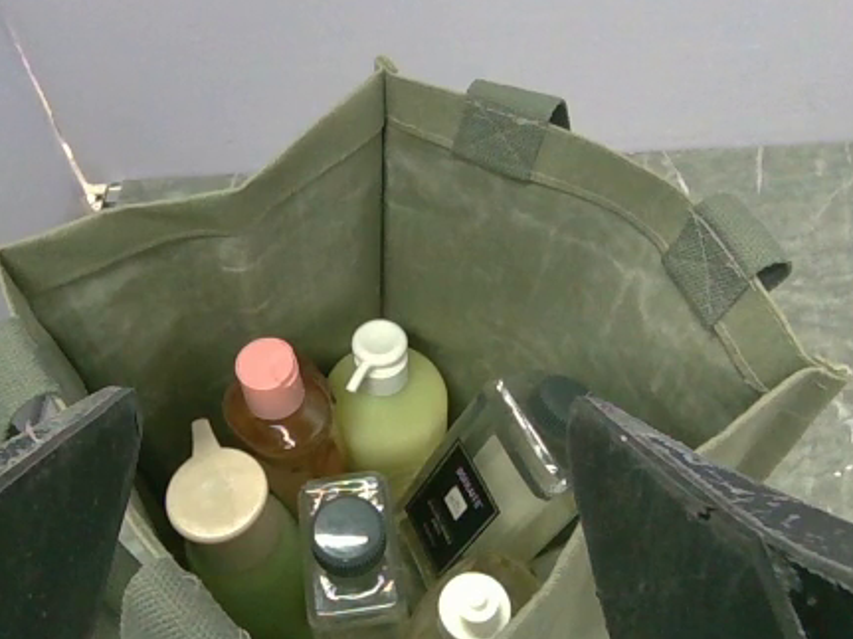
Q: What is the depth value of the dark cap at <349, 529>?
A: Roughly 13.7 in.
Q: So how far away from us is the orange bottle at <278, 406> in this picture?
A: Roughly 15.2 in.
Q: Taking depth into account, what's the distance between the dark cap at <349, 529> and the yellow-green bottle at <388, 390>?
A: Roughly 4.3 in.
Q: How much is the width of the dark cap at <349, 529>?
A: Roughly 1.3 in.
